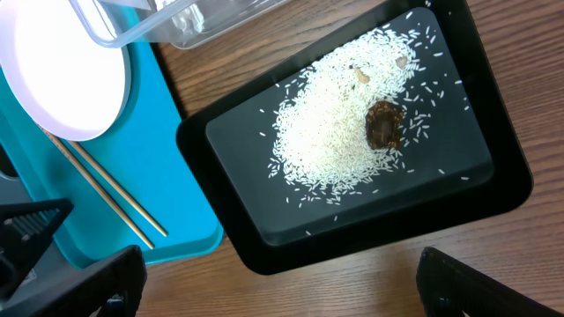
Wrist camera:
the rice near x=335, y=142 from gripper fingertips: 20.1 cm
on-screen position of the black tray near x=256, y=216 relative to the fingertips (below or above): above
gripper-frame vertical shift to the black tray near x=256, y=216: 13.0 cm down
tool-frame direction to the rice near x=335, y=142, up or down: down
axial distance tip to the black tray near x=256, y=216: 20.3 cm
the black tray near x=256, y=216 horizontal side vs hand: left
